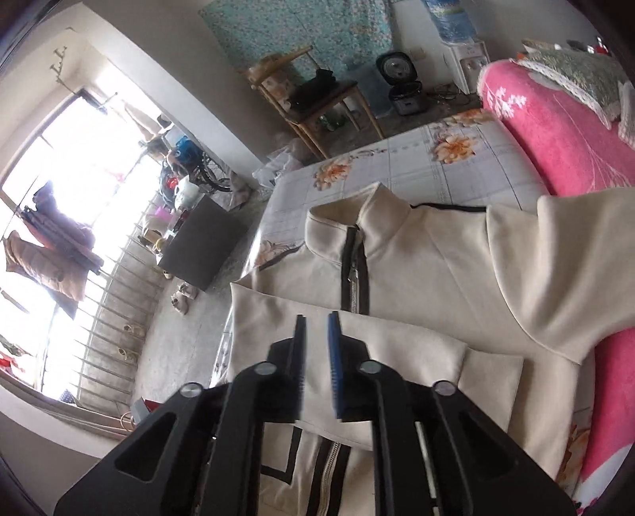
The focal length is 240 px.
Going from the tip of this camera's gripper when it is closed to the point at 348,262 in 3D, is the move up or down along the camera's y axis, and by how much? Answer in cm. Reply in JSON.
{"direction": "up", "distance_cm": 3.7}

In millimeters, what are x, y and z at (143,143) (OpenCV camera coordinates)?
(-1954, -1366, 2026)

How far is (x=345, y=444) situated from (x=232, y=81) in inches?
81.16

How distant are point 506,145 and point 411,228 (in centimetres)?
24.3

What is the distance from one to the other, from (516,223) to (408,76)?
1.514 meters

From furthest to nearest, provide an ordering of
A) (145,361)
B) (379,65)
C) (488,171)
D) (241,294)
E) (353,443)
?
1. (145,361)
2. (379,65)
3. (241,294)
4. (488,171)
5. (353,443)

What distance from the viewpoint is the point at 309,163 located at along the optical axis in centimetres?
159.9

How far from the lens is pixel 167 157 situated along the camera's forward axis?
162.3 cm

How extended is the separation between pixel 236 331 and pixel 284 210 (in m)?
0.294

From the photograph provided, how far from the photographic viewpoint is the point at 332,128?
66.41 inches

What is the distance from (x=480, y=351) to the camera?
0.616ft

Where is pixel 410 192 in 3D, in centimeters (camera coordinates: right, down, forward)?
(15.7, -11.6, 37.0)

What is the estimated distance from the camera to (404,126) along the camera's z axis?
125.5cm

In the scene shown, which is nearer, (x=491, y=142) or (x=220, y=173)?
(x=491, y=142)

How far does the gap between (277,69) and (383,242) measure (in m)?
1.419

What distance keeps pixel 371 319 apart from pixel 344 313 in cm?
4.1

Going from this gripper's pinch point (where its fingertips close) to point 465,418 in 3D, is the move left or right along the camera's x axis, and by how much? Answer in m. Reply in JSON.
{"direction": "right", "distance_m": 0.043}

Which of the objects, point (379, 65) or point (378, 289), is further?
point (379, 65)

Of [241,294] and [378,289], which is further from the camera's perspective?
[241,294]

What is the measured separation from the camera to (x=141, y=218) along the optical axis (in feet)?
6.776

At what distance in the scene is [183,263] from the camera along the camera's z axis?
1.405 metres

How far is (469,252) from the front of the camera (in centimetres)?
26.0

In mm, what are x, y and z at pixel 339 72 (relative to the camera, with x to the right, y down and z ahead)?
(178, -1359, 1342)

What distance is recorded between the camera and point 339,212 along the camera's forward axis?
387 millimetres

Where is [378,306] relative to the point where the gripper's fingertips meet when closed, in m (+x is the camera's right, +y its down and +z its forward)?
(0.079, 0.019, 0.170)

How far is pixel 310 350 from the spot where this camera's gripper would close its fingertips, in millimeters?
205

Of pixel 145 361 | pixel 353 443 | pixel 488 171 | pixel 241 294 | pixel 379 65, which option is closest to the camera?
pixel 353 443
